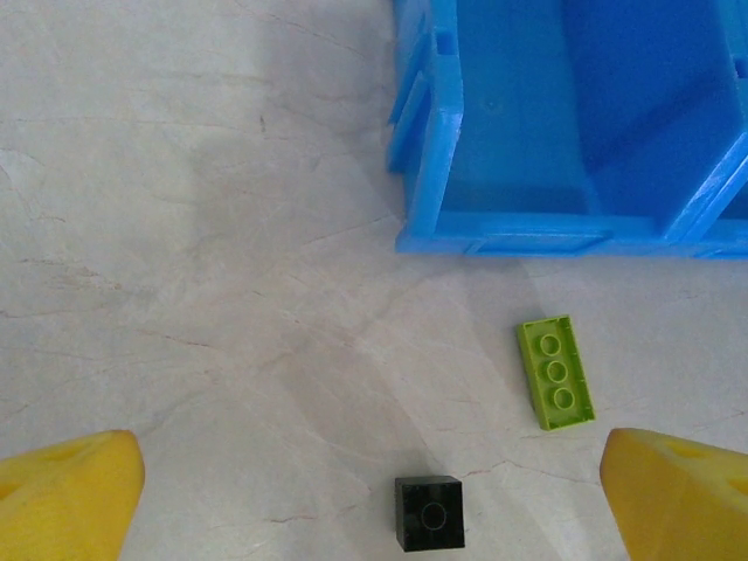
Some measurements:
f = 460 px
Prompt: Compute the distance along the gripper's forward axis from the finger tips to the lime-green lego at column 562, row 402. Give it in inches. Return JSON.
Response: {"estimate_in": 5.7}

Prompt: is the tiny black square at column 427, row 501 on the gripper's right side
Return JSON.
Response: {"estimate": true}

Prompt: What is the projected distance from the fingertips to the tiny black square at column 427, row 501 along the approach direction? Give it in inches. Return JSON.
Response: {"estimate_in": 3.7}

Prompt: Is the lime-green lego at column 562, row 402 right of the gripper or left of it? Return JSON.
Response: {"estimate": "right"}

